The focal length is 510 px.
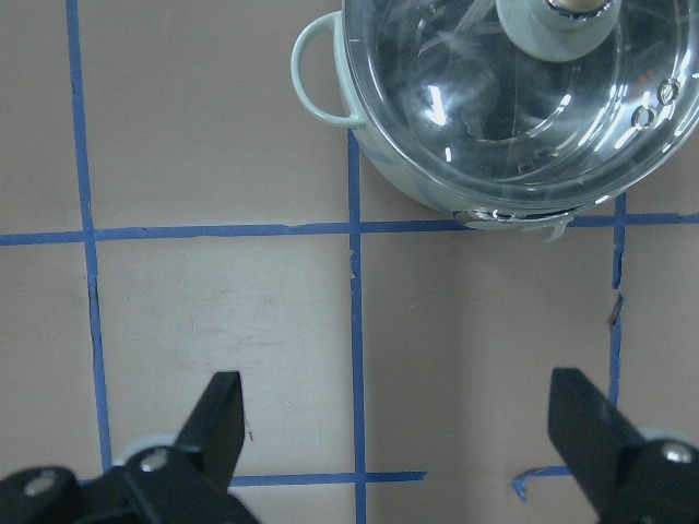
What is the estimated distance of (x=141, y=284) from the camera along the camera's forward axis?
44.2cm

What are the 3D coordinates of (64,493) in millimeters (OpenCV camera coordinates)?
(-53, 42, 91)

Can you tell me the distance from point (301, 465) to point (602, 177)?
1.121ft

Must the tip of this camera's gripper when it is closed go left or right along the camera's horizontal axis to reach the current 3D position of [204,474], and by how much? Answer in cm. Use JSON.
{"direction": "left", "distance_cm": 4.4}

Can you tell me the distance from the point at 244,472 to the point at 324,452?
7.5 cm

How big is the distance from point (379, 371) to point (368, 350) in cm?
2.1

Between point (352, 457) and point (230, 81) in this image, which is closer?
point (230, 81)

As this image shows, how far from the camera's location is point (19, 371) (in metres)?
0.449

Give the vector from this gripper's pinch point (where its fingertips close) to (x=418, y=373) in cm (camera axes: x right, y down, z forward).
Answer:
(4.2, 6.2, 29.5)

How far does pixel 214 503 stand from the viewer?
0.263ft

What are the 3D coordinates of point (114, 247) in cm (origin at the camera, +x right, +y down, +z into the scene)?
(-21.0, -1.1, 43.9)

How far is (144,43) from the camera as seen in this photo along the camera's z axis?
16.75 inches

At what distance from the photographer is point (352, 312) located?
0.447 meters

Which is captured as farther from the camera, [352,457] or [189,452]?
[352,457]

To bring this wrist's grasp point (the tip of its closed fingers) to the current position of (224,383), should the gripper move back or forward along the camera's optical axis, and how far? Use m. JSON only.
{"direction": "back", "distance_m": 0.025}

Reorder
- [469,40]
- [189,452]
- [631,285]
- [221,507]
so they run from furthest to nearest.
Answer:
[631,285] > [469,40] > [189,452] > [221,507]

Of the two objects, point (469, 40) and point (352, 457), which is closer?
point (469, 40)

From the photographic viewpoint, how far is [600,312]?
46.3 centimetres

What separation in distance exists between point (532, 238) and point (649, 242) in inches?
4.27

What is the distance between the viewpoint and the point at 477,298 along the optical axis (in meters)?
0.452

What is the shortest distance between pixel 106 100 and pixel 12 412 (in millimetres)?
287

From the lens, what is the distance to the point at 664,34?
0.331m

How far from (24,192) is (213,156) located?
0.164 meters

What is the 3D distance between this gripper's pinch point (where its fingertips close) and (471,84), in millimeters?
279

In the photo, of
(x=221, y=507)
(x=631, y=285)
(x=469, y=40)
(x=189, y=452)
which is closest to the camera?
(x=221, y=507)

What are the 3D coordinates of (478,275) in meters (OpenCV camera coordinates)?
(0.106, 0.014, 0.450)

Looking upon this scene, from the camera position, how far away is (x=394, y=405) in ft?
1.495
